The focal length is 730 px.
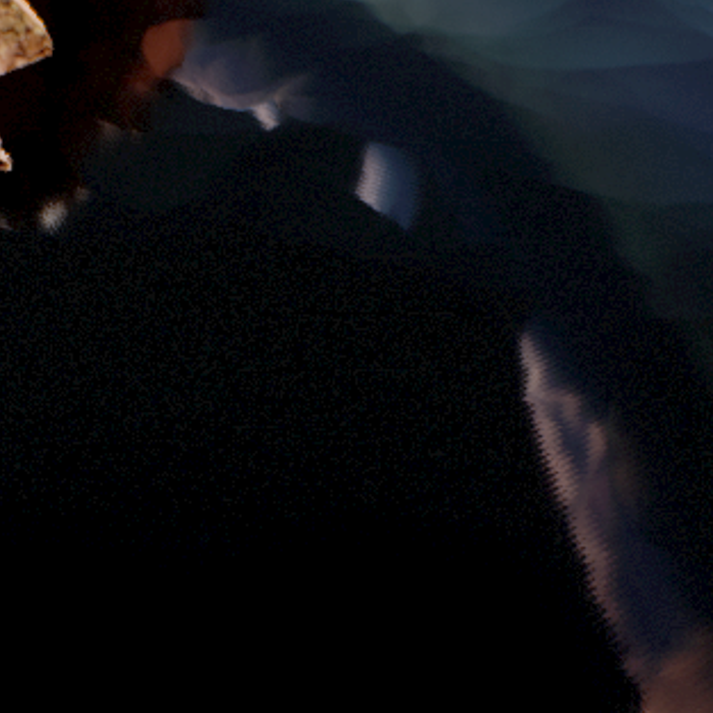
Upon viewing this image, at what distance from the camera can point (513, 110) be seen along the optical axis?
47.2 feet

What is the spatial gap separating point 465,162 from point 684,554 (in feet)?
23.6

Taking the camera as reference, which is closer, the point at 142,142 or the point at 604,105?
the point at 142,142

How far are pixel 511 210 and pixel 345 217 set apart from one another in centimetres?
275

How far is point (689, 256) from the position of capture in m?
12.6

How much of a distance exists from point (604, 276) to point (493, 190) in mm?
2309

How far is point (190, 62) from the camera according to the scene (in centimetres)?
1350

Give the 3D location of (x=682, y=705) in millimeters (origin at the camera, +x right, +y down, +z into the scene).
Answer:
(3290, 3637, 7739)

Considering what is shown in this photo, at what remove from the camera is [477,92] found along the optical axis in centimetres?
1457

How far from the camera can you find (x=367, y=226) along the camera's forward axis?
38.1 ft

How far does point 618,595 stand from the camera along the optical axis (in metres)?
8.40

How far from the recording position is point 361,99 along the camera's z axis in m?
13.7

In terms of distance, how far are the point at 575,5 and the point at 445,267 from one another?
30.1ft

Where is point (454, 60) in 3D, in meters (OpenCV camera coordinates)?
(1.67, -5.51, 15.13)

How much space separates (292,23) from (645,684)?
12.9 metres

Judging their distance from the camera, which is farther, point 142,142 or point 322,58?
point 322,58

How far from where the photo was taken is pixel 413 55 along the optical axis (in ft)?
49.1

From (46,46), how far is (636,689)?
13283mm

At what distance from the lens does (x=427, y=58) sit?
1501cm

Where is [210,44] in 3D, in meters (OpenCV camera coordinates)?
(-2.82, -5.67, 13.99)
